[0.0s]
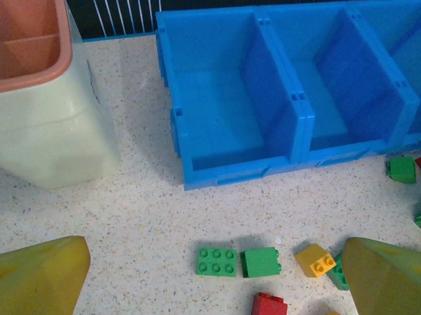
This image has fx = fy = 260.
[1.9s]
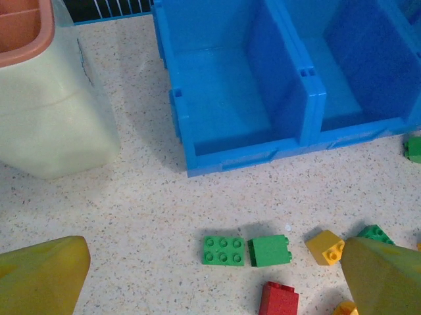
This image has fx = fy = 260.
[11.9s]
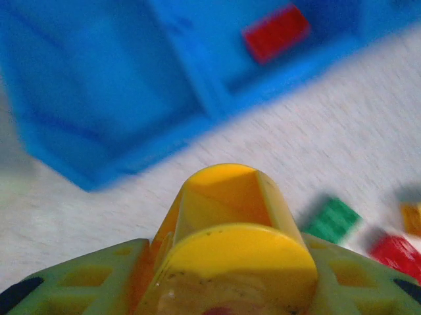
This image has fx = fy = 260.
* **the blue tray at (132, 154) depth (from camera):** 9.7 inches.
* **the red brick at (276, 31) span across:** 1.6 inches.
